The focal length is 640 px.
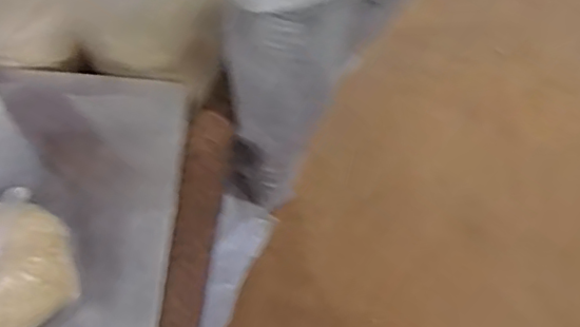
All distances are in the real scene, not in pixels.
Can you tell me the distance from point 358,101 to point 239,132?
642mm

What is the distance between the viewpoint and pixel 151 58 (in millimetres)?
902

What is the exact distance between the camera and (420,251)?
1.612m

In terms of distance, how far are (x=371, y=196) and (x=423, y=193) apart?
12.6cm

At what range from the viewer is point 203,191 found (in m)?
0.962

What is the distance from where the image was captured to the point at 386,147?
1618mm

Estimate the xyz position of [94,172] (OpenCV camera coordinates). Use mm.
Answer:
(-265, 12, 848)

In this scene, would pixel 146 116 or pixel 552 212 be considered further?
pixel 552 212

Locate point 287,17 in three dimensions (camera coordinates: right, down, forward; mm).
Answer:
(-5, -160, 721)

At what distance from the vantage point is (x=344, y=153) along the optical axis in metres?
1.604

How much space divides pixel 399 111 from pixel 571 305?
58.9 centimetres

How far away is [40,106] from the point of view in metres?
0.870

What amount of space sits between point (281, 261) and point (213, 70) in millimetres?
734

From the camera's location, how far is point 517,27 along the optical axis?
1.834 m

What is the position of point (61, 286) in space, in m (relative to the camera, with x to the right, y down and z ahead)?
(-0.280, 0.150, 0.757)

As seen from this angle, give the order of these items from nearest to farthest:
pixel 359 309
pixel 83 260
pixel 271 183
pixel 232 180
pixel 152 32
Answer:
pixel 83 260, pixel 152 32, pixel 271 183, pixel 232 180, pixel 359 309

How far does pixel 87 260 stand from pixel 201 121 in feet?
1.003

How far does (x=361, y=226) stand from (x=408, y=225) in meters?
0.117

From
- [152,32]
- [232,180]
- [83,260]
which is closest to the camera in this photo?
[83,260]

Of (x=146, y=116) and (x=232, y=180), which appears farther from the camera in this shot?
(x=232, y=180)

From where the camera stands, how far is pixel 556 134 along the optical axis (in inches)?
67.71

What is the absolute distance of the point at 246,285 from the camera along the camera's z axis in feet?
4.961

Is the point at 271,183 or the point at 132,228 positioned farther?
the point at 271,183
